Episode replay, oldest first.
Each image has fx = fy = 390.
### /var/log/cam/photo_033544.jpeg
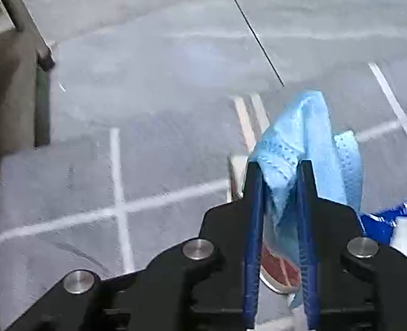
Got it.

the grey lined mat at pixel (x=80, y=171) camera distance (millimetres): 328
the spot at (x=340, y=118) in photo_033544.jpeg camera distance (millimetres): 309
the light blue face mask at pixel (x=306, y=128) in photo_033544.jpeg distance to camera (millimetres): 122
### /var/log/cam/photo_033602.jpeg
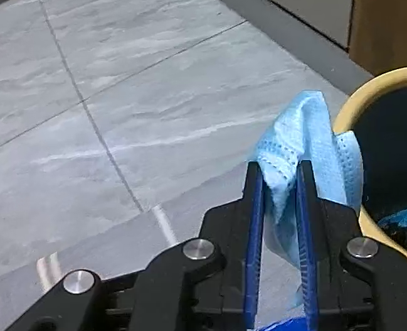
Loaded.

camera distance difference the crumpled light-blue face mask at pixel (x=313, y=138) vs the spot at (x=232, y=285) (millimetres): 47
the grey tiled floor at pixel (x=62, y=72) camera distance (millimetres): 899
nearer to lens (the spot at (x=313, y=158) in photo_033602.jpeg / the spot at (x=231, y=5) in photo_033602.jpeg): spot at (x=313, y=158) in photo_033602.jpeg
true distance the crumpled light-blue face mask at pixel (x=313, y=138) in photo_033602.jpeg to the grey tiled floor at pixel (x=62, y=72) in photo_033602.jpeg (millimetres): 895
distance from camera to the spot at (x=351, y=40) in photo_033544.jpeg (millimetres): 640
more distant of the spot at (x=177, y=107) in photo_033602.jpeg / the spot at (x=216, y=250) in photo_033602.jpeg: spot at (x=177, y=107) in photo_033602.jpeg
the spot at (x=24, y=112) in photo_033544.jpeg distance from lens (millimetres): 549
